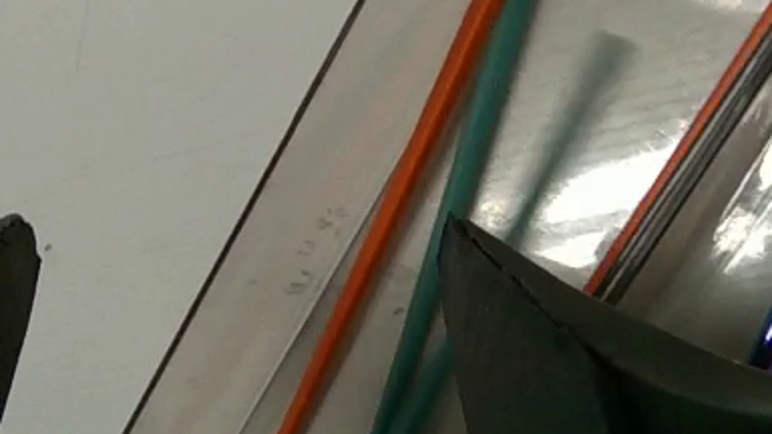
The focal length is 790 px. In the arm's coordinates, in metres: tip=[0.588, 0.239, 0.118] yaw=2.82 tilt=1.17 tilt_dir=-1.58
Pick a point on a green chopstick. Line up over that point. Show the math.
Green chopstick: at (503, 49)
Where the gripper would land: (440, 258)
Offset right in the image ≈ 0.022 m
Offset up in the image ≈ 0.057 m
Image right, in the arm's axes = (cos(yaw), sin(yaw)) = (cos(2.82), sin(2.82)) = (-0.949, 0.316)
Image up, in the arm's axes = (-sin(yaw), cos(yaw)) = (-0.316, -0.949)
Move = offset right × image right + offset up × image up = 0.022 × (-0.949, 0.316) + 0.057 × (-0.316, -0.949) = (-0.039, -0.047) m
Target = tip + move = (0.588, 0.239) + (-0.039, -0.047) = (0.549, 0.192) m
Length of the move = √((-0.039)² + (-0.047)²) = 0.061 m
Lined up already (within 0.02 m)? 0.061 ≥ 0.02, so no
